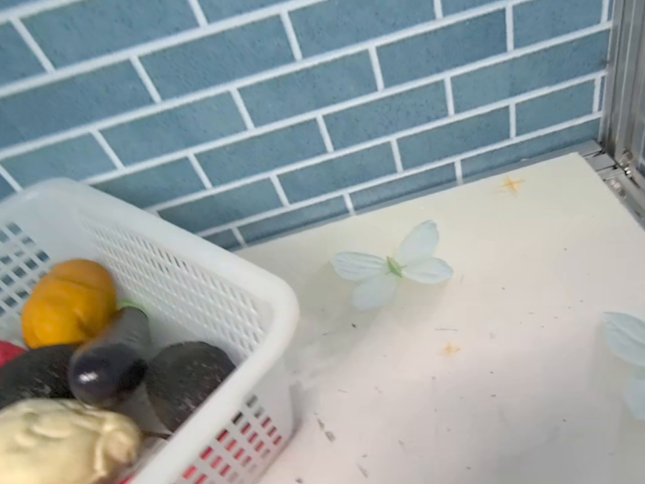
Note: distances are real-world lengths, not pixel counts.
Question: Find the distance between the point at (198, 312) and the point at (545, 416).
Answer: 9.9 in

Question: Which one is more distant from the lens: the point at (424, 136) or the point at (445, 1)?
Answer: the point at (424, 136)

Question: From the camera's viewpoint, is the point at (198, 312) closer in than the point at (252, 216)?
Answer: yes

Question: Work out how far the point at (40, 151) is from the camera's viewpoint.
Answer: 19.0 in

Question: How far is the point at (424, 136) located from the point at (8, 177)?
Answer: 15.2 in

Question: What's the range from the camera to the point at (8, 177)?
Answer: 19.6 in

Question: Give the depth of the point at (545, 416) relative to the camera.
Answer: 9.9 in

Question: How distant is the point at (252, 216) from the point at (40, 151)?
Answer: 7.1 in

